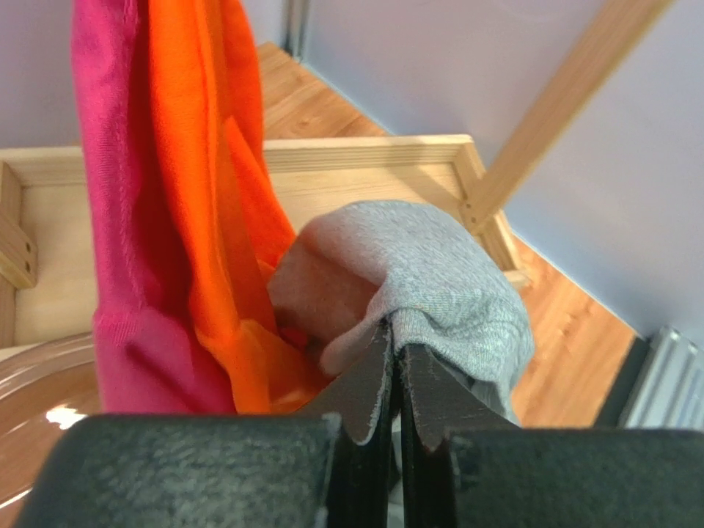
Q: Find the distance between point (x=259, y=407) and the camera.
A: I'd say 16.6 centimeters.
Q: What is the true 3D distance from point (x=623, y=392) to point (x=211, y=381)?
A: 60.2 centimeters
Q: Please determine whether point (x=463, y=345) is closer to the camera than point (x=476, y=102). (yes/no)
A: Yes
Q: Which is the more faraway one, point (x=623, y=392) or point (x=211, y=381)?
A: I think point (x=623, y=392).
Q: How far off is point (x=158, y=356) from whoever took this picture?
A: It's 14.6 centimeters away.
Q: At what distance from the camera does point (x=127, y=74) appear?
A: About 13.9 centimeters.
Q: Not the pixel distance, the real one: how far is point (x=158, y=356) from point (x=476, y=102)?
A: 58.1 centimeters
